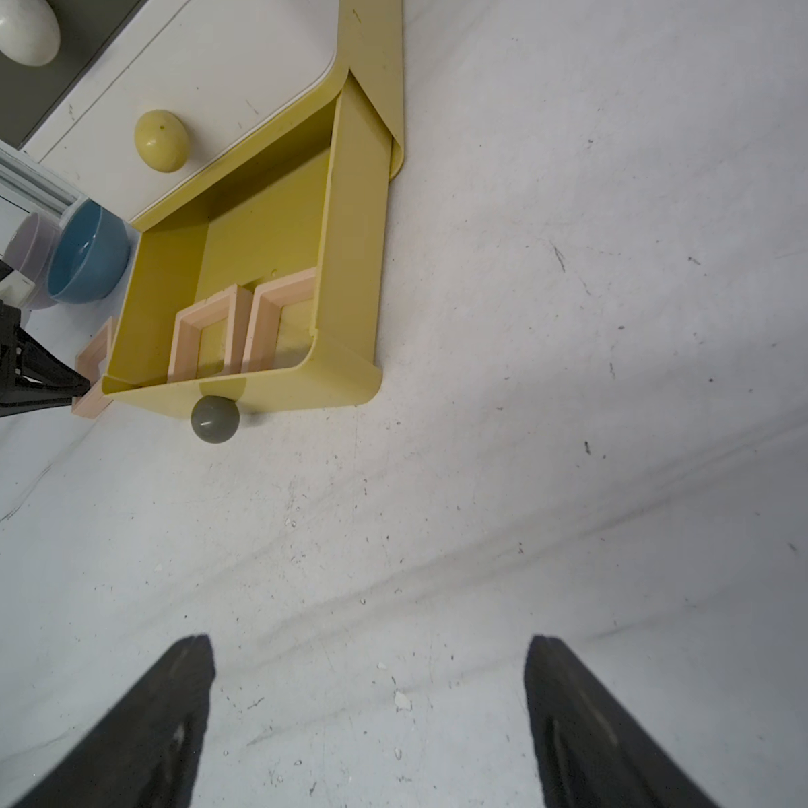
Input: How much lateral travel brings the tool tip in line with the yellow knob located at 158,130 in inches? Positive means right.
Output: -4.5
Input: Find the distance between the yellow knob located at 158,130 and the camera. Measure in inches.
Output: 9.6
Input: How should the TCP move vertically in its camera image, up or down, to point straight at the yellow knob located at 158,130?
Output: up
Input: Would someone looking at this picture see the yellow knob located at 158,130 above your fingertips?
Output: yes
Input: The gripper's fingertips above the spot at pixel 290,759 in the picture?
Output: yes
